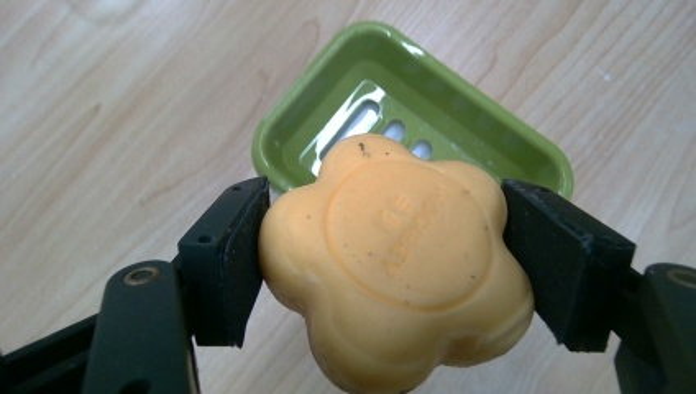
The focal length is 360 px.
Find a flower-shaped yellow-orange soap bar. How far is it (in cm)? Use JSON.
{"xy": [388, 260], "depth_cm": 6.8}
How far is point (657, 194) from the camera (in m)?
0.189
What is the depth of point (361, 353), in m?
0.065
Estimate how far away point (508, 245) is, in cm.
8.5
